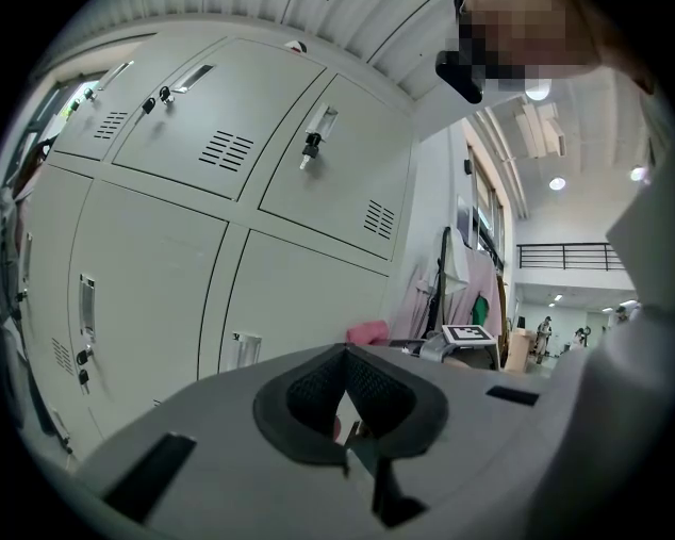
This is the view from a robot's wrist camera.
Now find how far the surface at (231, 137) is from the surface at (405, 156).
380 millimeters.
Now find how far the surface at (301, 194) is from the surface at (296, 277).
131 millimeters.
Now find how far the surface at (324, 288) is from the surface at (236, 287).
131 millimeters.
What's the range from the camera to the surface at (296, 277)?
239 millimeters.
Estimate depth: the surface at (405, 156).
335 millimeters.
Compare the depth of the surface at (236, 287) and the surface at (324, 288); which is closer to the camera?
The surface at (236, 287).
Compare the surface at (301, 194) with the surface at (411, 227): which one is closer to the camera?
The surface at (301, 194).
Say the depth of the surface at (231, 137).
179 millimeters.
